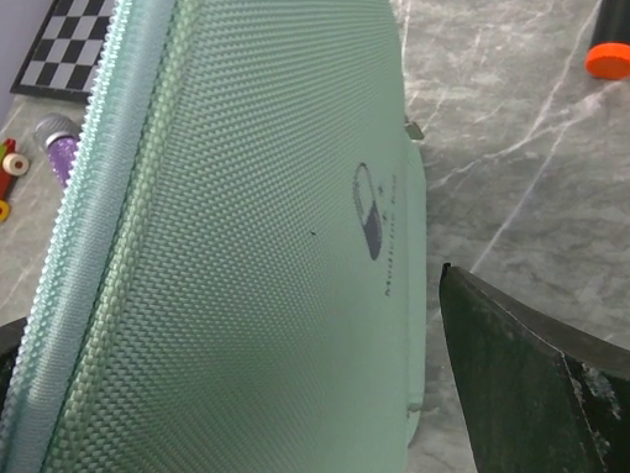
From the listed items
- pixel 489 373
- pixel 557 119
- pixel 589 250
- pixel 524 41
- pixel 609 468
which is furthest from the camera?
pixel 524 41

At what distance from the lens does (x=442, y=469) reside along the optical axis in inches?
12.80

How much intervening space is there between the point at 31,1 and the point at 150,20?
836 millimetres

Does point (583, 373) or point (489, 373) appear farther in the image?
point (489, 373)

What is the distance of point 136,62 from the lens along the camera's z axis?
73 mm

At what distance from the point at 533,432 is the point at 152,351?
67mm

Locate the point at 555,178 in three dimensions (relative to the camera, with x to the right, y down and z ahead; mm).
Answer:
(171, -41, 342)

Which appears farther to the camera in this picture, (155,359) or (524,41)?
(524,41)

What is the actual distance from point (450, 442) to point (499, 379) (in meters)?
0.255

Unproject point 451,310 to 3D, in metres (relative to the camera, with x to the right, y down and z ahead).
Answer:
(0.039, 0.021, 0.139)

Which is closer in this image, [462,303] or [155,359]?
[155,359]

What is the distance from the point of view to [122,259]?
0.070 metres

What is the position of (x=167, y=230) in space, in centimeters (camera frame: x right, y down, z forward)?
(-2.3, -0.1, 7.6)

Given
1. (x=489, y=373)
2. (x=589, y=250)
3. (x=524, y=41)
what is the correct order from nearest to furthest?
(x=489, y=373)
(x=589, y=250)
(x=524, y=41)

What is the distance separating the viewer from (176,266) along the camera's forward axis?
3.05 inches

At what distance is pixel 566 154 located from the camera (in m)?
0.343

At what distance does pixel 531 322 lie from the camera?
0.322ft

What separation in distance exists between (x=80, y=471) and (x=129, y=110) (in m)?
0.053

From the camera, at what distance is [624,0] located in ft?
1.062

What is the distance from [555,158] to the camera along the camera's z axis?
13.59 inches

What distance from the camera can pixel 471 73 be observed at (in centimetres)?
39.1

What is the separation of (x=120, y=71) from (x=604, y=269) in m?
0.328

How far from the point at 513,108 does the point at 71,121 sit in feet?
1.611
